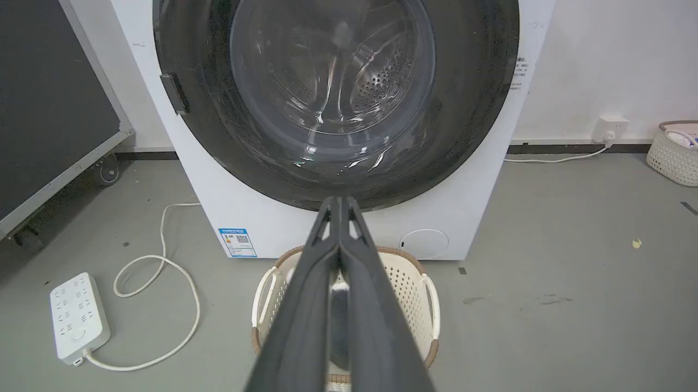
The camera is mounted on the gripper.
How far back from the lens is the point at column 63, row 224 in cm?
around 89.6 cm
How far back from the lens is the point at column 246, row 23 in cm?
around 37.7 cm
How far back from the lens is the point at column 637, row 302 in cm?
around 56.4 cm
How far back from the lens is the point at column 291, row 122 in cm?
around 49.3 cm
How far back from the lens is the point at column 540, row 37 in cm?
around 34.6 cm
How far back from the lens is the point at column 398, row 106 in cm?
around 45.4 cm
Measure how far the point at column 620, row 197 and the point at column 291, row 122 are from each other. (in cm)
around 106.6 cm
